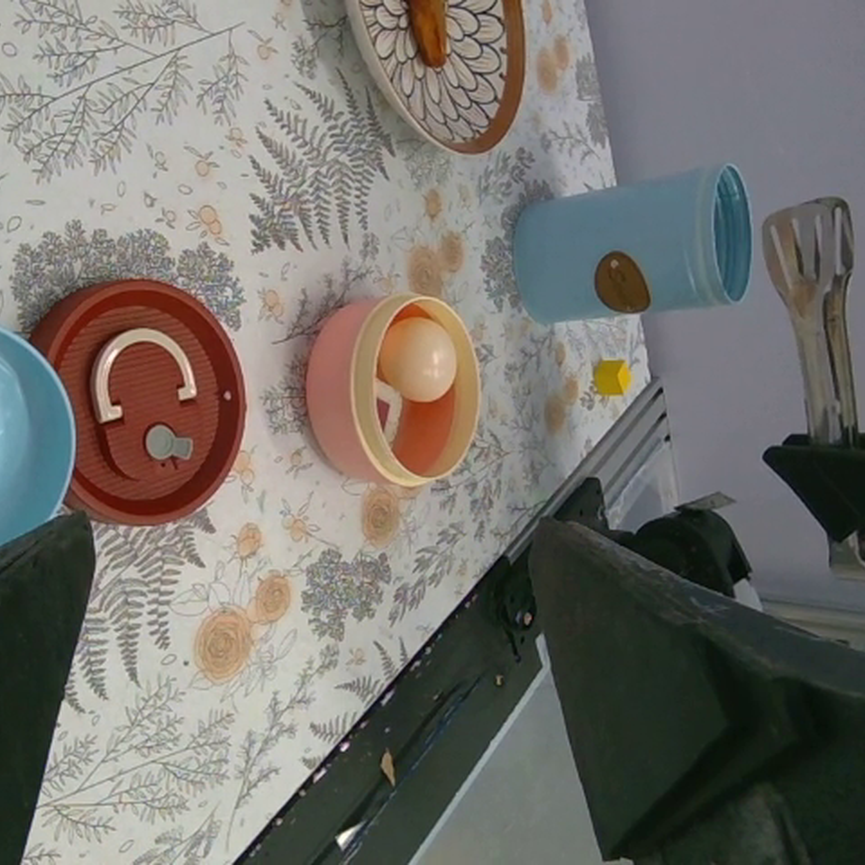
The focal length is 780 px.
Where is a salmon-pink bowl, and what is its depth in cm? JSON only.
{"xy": [446, 433], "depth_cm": 50.1}
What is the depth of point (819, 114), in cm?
69.1
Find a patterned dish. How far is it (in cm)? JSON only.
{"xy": [456, 100], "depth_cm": 55.5}
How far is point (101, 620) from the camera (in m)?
0.363
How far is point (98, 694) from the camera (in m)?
0.362
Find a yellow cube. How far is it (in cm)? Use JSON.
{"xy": [615, 377], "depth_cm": 75.5}
